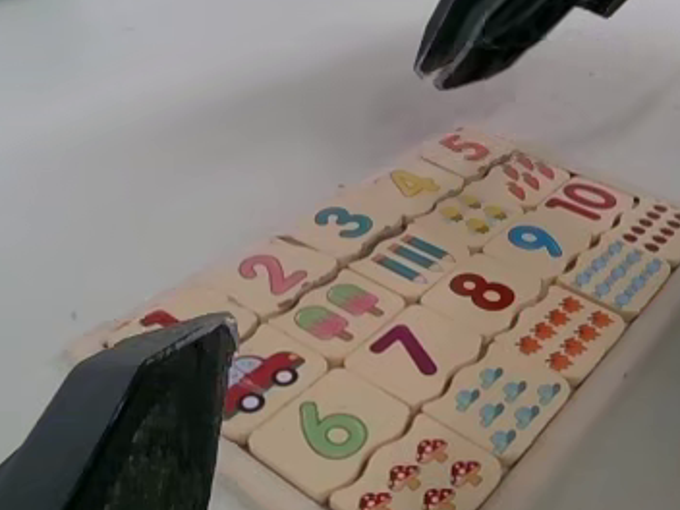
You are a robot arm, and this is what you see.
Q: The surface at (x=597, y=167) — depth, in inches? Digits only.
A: 12.3
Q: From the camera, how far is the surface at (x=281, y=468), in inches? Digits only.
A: 7.3
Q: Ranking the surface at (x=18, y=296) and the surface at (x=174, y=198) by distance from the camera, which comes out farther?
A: surface at (x=174, y=198)
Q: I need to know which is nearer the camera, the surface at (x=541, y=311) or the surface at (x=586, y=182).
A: surface at (x=541, y=311)
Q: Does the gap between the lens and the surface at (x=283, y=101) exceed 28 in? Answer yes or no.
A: no
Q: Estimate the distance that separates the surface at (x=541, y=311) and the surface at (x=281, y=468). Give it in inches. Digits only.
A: 3.7
